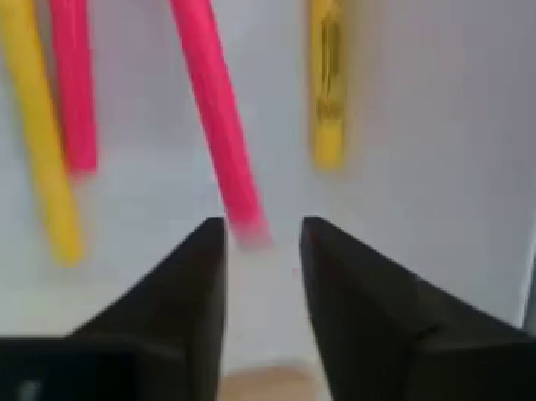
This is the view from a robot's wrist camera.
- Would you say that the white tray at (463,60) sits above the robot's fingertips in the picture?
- yes
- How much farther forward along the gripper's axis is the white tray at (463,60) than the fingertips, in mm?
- ~14 mm
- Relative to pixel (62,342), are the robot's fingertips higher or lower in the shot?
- higher
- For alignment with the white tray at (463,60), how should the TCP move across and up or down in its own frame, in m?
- right 0.043 m, up 0.038 m
